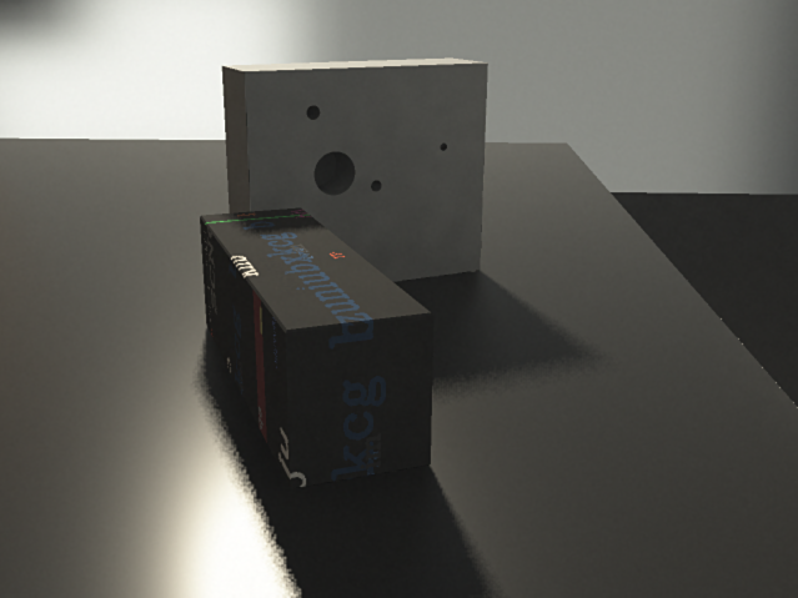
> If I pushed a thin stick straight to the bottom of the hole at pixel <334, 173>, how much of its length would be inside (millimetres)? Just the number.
28
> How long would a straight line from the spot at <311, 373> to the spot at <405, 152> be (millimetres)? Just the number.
243
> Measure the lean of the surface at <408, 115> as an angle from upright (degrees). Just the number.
0
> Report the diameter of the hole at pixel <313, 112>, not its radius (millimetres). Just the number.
8
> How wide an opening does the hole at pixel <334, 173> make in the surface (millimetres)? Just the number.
24
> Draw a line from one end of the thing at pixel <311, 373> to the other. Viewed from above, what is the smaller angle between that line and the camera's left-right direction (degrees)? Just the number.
69
